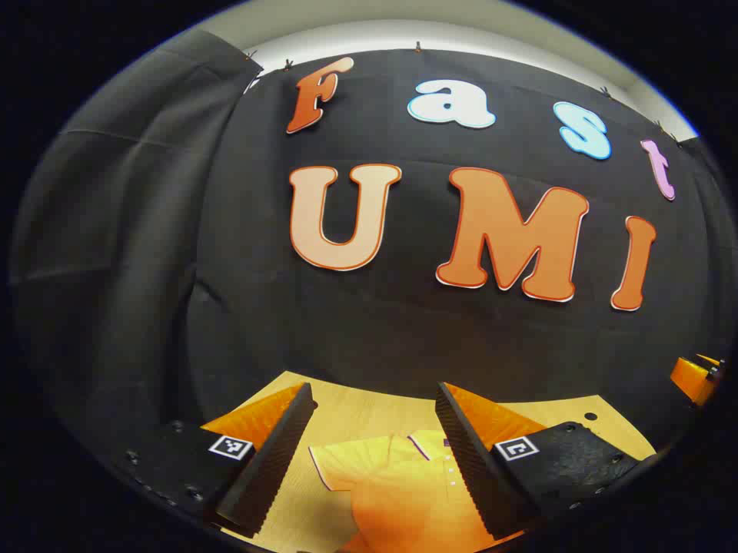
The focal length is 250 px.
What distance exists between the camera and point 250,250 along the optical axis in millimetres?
664

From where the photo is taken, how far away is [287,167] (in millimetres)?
685

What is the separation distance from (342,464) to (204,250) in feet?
2.44

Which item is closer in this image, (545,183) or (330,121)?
(545,183)

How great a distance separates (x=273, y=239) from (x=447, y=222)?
1.583 ft

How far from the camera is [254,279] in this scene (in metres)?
0.67

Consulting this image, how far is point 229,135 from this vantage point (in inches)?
23.76

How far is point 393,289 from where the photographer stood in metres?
0.63

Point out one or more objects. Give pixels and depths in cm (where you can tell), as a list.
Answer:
- short sleeve (344, 465): 33.6 cm
- counter (375, 411): 54.1 cm
- shirt (406, 491)

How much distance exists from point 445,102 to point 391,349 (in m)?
0.81

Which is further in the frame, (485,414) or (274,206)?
(274,206)

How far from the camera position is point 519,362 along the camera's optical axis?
0.54m

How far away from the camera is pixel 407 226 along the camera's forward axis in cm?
58.6

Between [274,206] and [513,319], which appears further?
[274,206]

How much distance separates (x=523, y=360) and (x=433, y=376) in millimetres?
264

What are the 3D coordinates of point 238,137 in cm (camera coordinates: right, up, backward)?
(-44.0, 53.5, -61.5)

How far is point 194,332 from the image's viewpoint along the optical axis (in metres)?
0.62

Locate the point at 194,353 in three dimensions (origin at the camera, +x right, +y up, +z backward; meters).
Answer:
(-0.568, -0.279, -0.615)
